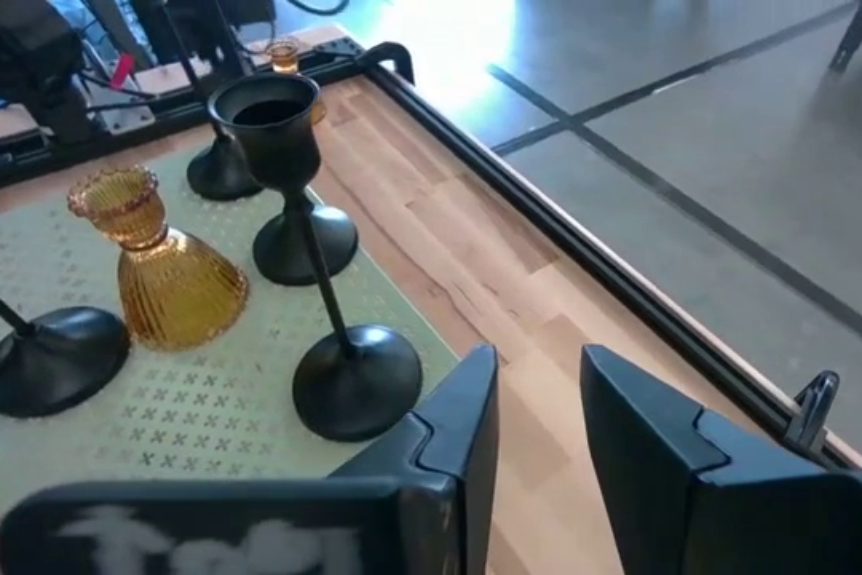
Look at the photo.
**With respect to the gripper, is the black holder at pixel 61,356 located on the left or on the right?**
Left.

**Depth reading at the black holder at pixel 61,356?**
26.8 cm.

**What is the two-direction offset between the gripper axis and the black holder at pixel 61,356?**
24.0 cm left, then 7.3 cm down.

